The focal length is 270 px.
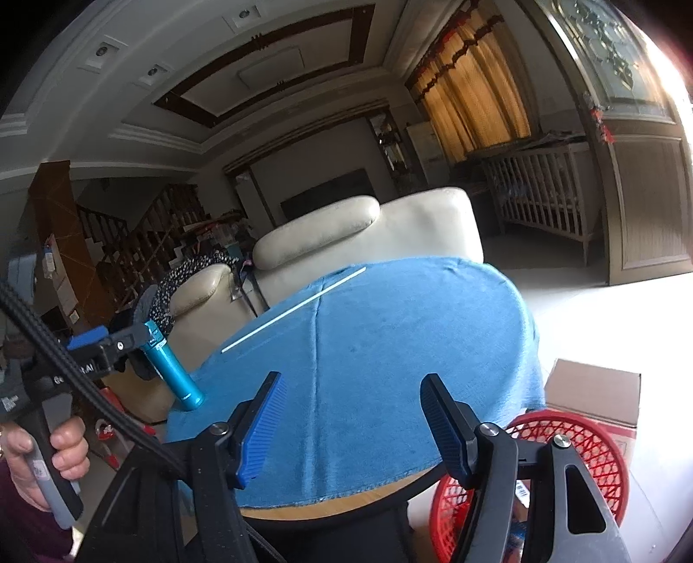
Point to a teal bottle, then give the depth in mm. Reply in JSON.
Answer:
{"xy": [173, 372], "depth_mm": 484}

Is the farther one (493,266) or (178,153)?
(178,153)

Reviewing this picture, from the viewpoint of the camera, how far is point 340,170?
4374 mm

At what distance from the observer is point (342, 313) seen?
2.185 ft

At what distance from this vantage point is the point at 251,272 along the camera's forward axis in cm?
101.2

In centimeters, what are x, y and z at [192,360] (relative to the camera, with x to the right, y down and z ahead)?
(-79.9, 27.6, 114.4)

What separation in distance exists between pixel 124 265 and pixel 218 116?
8.291ft

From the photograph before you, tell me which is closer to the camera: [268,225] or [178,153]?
[178,153]

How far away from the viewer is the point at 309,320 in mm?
714

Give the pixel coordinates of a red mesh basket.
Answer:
(603, 456)

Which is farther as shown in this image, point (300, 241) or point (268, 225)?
point (268, 225)

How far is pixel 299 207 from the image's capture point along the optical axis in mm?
4562

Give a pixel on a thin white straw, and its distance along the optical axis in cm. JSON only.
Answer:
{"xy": [294, 309], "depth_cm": 84.9}

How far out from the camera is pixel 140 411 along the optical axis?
147.6cm

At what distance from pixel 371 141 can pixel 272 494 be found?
510.3 cm

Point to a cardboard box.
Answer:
(593, 393)

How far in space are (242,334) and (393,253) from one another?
610 millimetres

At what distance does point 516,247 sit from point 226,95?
390.4 cm

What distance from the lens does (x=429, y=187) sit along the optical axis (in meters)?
4.126

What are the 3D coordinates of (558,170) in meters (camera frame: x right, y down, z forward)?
(1.374, -0.893, 1.190)

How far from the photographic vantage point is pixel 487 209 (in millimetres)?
2344
